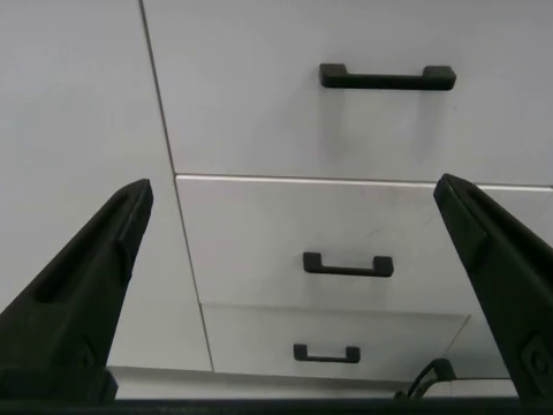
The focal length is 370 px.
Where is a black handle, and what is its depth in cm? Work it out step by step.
Position in the image: (438, 76)
Opposite edges: (319, 75), (455, 78)
Apparent span = √((455 − 319)² + (78 − 75)²) = 136 px
True span ≈ 9.5 cm
Depth = focal length × true span ÷ apparent span = 370 × 9.5 ÷ 136 = 25.8 cm
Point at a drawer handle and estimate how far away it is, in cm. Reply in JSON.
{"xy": [381, 270], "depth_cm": 40.3}
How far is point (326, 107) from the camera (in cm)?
28.5
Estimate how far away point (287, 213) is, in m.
0.35
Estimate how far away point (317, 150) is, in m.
0.31
